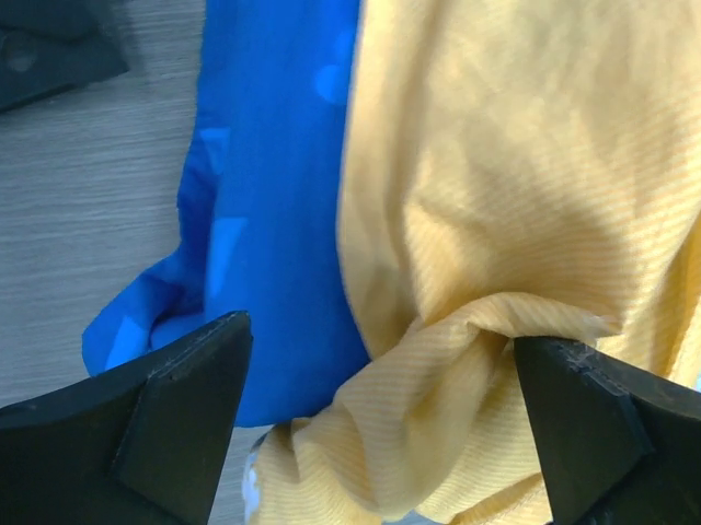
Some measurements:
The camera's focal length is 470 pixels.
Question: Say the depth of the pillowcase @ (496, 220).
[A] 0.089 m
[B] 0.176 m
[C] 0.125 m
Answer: C

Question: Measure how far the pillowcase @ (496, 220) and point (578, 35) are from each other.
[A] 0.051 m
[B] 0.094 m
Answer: A

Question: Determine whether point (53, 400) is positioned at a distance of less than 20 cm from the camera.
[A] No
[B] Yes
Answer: B

